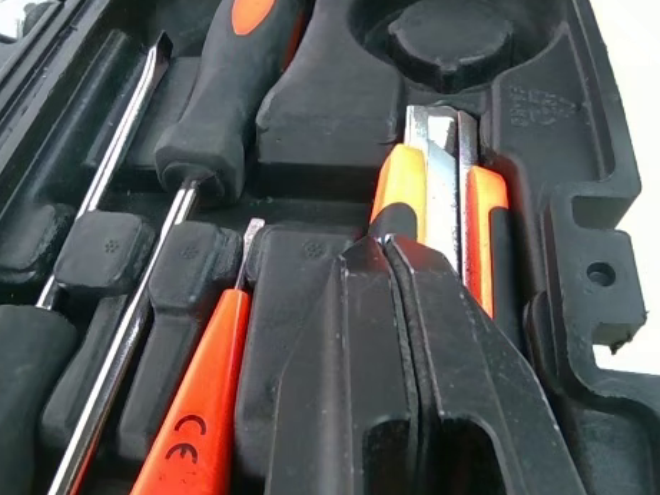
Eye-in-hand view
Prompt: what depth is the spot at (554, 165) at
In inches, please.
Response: 4.7 inches

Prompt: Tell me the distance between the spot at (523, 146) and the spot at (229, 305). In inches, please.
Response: 2.8 inches

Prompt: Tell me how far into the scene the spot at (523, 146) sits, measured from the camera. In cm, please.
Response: 12.3 centimeters

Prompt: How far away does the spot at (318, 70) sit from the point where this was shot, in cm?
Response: 14.4 centimeters

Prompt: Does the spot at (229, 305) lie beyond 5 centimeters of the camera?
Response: yes

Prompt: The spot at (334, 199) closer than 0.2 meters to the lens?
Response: yes

